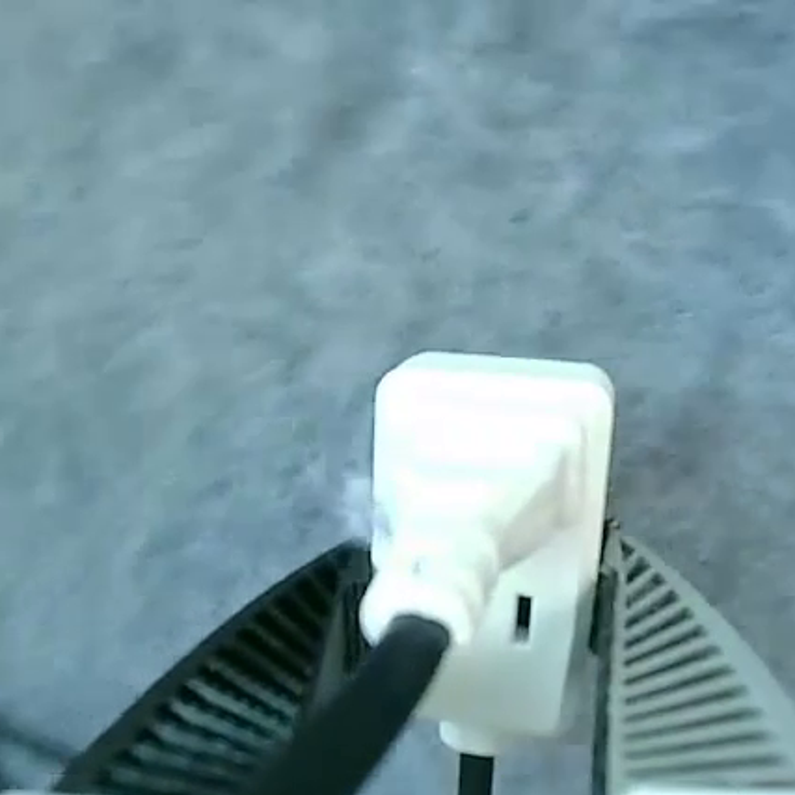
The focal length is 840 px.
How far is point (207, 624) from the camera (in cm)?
17.3
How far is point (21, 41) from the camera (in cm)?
16.8
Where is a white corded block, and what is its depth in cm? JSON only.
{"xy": [492, 445], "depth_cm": 11.6}
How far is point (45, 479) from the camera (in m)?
0.181
